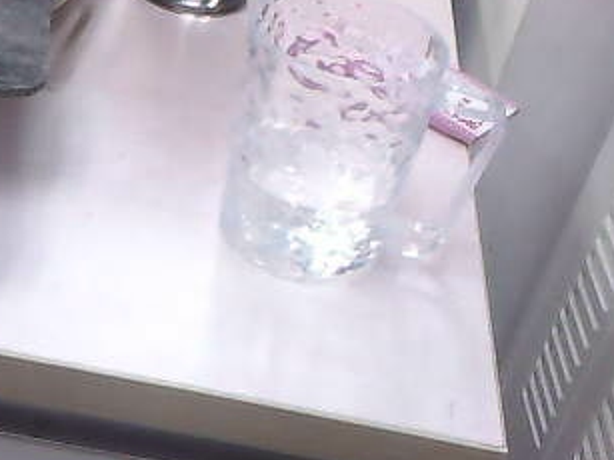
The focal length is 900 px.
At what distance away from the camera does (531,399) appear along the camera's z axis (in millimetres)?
615

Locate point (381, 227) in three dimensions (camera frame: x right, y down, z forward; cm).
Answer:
(3.1, -0.1, 37.7)

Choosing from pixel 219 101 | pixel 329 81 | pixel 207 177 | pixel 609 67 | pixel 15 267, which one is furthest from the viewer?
pixel 609 67

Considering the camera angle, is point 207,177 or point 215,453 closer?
point 215,453

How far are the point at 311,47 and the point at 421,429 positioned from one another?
0.513 feet

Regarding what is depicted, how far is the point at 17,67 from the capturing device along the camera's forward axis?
33.9 centimetres

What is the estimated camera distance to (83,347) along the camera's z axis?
1.070 ft

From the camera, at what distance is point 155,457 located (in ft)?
1.19

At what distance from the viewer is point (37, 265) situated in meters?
0.35

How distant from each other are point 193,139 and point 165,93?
1.66 inches

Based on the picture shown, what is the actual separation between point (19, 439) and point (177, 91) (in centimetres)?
19.1

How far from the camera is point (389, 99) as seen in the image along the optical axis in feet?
1.05

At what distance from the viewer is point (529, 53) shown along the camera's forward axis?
0.56m

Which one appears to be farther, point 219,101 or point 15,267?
point 219,101

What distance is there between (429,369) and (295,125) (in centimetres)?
10.7

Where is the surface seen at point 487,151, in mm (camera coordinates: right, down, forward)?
(88, -39, 440)

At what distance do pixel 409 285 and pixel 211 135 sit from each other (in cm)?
12.7

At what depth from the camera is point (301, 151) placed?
1.083 ft

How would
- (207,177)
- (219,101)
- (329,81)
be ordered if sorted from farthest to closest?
(219,101), (207,177), (329,81)

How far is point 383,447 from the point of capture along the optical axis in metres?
0.33

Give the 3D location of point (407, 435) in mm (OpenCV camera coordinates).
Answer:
(35, 72, 328)

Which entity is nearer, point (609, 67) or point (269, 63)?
point (269, 63)

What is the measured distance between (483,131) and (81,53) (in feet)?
0.71
